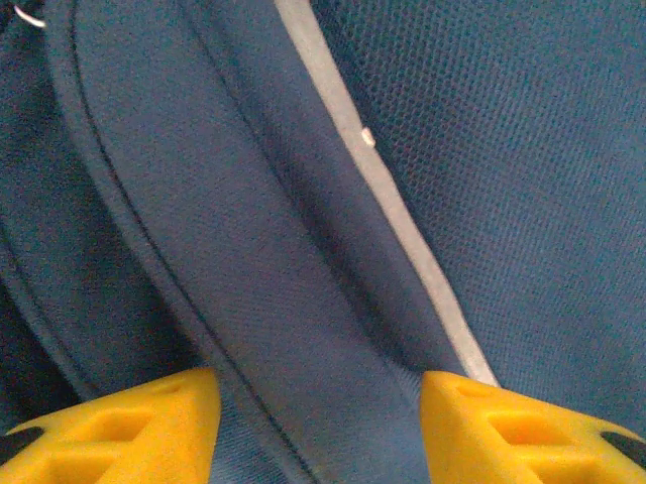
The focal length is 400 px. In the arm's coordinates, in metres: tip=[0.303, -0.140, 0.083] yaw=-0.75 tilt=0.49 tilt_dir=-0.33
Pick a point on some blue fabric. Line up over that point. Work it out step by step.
Blue fabric: pixel (303, 303)
Where the gripper would land: (316, 386)
Gap right in the picture ≈ -0.001 m
Gap up in the picture ≈ 0.020 m
Picture right, in the arm's axes = (cos(yaw), sin(yaw)) = (cos(-0.75), sin(-0.75)) = (0.732, -0.682)
Picture up, in the arm's axes = (-sin(yaw), cos(yaw)) = (0.682, 0.732)
Move = gap right × picture right + gap up × picture up = -0.001 × (0.732, -0.682) + 0.020 × (0.682, 0.732) = (0.013, 0.015) m
New position = tip + move = (0.303, -0.140) + (0.013, 0.015) = (0.316, -0.125) m
Length of the move = √(0.013² + 0.015²) = 0.01985 m
Already lined up (within 0.02 m)? 0.01985 < 0.02, so yes
